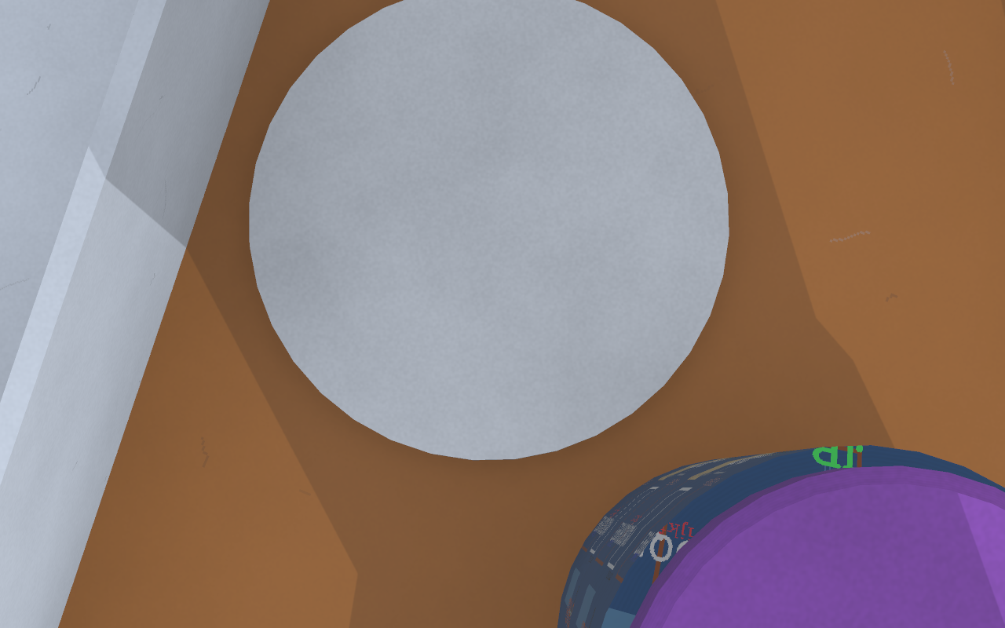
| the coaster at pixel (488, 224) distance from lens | 36 centimeters |
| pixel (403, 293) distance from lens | 36 centimeters |
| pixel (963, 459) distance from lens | 36 centimeters |
